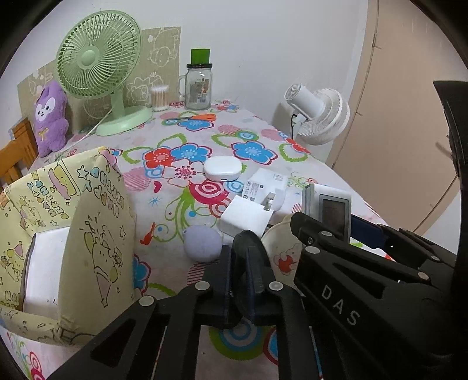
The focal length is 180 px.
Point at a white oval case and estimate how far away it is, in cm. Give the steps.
Position in the image: (223, 169)
Edge pixels: (203, 169), (241, 168)
Apparent size = √((241 − 203)² + (169 − 168)²) = 38 px
Physical size ≈ 5.4 cm
Depth = focal length × physical size ÷ apparent size = 180 × 5.4 ÷ 38 = 25.6 cm
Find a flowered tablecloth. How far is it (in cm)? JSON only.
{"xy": [175, 187], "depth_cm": 23.4}
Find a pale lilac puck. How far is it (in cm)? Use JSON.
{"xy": [203, 244], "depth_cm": 16.9}
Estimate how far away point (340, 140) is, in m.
1.057
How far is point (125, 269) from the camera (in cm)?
12.6
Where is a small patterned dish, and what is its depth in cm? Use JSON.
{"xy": [282, 251], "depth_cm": 16.4}
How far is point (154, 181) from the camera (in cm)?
23.7
